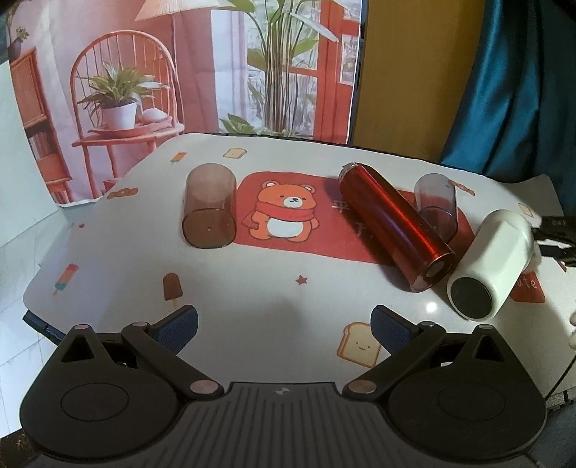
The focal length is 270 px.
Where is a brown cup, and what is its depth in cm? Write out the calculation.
Position in the image: (208, 223)
Edge pixels: (184, 205), (235, 205)
Span in the image = 235 − 184 = 51 px
True span ≈ 5.9 cm
Distance = focal length × true span ÷ span in the image = 270 × 5.9 ÷ 51 = 31.2 cm
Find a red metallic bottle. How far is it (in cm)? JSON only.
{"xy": [423, 257], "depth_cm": 24.9}
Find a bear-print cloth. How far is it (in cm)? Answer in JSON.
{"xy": [292, 212], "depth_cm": 37.0}
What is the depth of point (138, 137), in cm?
72.1
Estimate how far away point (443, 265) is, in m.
0.255
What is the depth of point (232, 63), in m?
0.594
